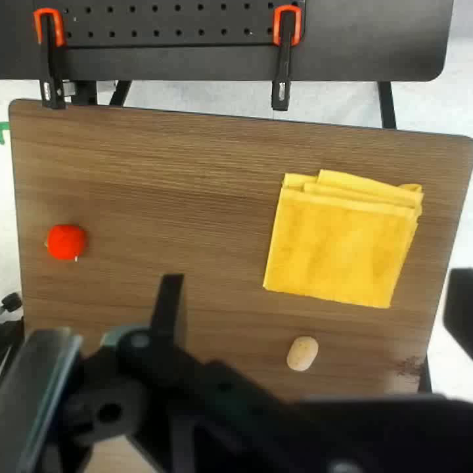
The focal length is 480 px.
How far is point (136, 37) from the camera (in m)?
0.605
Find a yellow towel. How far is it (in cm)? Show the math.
Position in the image: (341, 246)
Endpoints: (273, 225), (409, 248)
Size in pixels = √((409 - 273)² + (248 - 225)²) = 138 px
True size ≈ 19.1 cm
Distance from the camera = focal length · true size / size in pixels = 480 · 19.1 / 138 = 66.4 cm
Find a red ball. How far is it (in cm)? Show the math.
Position in the image: (66, 243)
Endpoints: (46, 242), (88, 242)
Size in pixels = 88 - 46 = 42 px
True size ≈ 5.8 cm
Distance from the camera = focal length · true size / size in pixels = 480 · 5.8 / 42 = 66.3 cm
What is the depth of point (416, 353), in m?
0.733
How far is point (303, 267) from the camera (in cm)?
69.7
